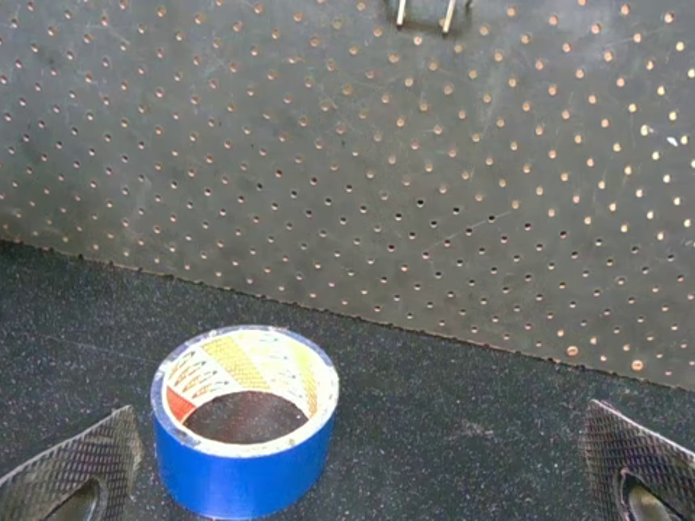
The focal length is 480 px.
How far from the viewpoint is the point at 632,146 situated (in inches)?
11.61

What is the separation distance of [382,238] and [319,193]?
56mm

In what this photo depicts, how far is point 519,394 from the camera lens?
1.087ft

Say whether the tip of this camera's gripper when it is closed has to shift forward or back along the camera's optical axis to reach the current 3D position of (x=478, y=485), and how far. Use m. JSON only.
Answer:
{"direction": "forward", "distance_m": 0.165}

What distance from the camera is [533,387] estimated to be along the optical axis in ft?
1.11

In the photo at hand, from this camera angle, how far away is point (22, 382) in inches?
11.01

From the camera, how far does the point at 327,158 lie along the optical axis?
0.33 meters

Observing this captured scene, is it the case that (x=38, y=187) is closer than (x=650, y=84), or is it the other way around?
(x=650, y=84)

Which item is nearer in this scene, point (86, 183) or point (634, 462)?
point (634, 462)

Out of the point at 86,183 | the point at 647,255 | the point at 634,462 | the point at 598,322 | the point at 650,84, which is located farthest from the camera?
the point at 86,183

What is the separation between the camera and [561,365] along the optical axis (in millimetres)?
363

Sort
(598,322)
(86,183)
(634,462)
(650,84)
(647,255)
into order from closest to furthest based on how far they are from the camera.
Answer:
(634,462) → (650,84) → (647,255) → (598,322) → (86,183)

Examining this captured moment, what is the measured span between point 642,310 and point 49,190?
45.8cm

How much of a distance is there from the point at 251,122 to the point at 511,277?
8.48 inches

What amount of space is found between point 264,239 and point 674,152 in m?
0.28

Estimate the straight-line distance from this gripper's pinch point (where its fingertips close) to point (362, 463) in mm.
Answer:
187

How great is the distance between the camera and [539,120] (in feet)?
0.98

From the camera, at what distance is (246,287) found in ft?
1.26

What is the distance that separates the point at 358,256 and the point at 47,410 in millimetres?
216

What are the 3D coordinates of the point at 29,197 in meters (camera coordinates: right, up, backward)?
(-0.252, 0.050, -0.381)

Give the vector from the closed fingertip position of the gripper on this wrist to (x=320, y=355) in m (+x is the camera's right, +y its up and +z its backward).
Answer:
(-0.018, -0.020, -0.160)

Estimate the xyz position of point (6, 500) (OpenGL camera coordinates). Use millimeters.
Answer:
(-46, -32, -64)

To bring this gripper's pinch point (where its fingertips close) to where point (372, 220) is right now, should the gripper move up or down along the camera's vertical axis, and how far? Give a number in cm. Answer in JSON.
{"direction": "up", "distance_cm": 6.0}

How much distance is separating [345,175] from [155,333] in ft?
0.56

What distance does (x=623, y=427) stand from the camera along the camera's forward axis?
0.08m

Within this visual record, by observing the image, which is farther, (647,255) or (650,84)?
(647,255)

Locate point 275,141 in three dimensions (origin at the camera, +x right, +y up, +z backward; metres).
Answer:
(-0.049, 0.083, -0.331)
